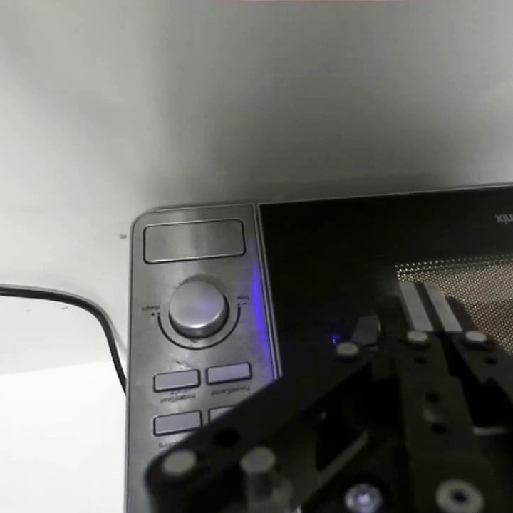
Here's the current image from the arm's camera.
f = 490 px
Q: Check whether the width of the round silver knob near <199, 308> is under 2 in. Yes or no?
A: Yes
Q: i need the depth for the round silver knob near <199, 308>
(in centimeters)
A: 26.9 cm
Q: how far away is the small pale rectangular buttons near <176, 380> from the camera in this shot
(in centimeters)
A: 25.6 cm
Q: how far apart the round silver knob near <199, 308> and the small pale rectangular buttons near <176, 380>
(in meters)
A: 0.040 m
